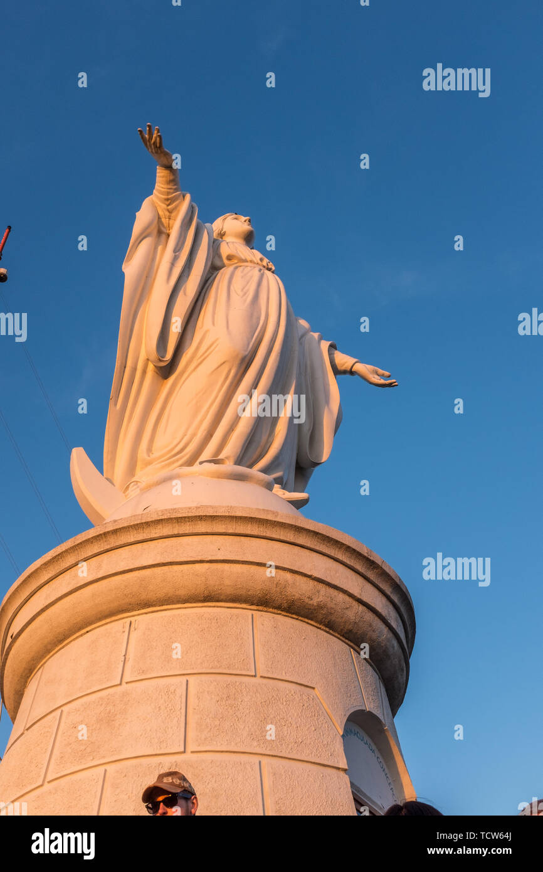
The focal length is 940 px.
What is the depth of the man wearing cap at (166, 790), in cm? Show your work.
Endpoints: (141, 798), (197, 798)
Real size ≈ 23.2 cm
Apparent size = 197 - 141 = 56 px
Distance from the camera = focal length × real size / apparent size = 940 × 23.2 / 56 = 389.4 cm
